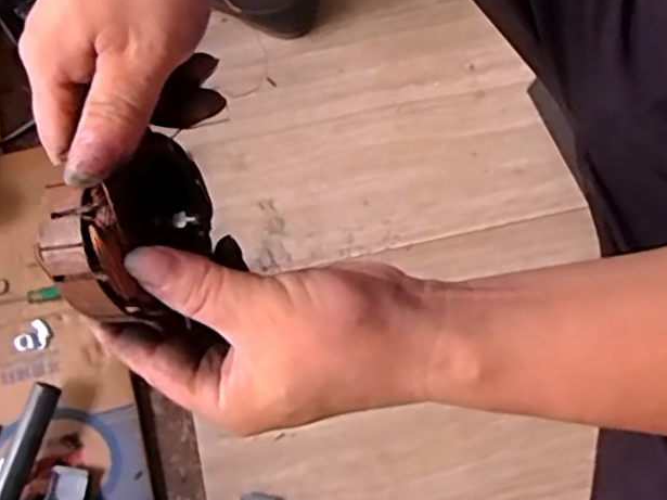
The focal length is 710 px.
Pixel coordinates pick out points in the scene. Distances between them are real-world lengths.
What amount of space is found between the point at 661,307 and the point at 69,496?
0.541 m

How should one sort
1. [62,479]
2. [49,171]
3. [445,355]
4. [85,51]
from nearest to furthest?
1. [85,51]
2. [445,355]
3. [62,479]
4. [49,171]

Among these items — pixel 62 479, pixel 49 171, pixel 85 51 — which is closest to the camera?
pixel 85 51

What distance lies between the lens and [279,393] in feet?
0.902

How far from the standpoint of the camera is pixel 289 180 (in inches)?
28.32

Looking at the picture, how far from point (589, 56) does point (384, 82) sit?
0.373 metres

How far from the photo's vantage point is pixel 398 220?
2.347ft

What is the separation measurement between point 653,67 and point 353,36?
0.437 meters

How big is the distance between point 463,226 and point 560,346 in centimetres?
45.0

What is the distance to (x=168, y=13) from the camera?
24.4 centimetres

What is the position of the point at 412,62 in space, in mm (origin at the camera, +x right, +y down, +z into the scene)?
(84, -201, 744)

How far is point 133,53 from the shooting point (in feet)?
0.810

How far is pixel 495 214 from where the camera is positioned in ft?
2.370

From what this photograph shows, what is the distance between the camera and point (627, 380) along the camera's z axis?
273 millimetres

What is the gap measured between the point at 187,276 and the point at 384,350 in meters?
0.080

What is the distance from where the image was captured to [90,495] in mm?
646

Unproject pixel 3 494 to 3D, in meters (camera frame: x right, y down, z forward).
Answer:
(-0.284, 0.207, 0.620)

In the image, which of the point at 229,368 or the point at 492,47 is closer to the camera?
the point at 229,368

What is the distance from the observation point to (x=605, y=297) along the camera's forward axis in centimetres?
28.6

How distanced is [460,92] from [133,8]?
21.44 inches

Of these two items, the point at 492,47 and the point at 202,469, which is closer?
the point at 202,469

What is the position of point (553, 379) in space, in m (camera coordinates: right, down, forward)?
(0.081, 0.046, 0.275)
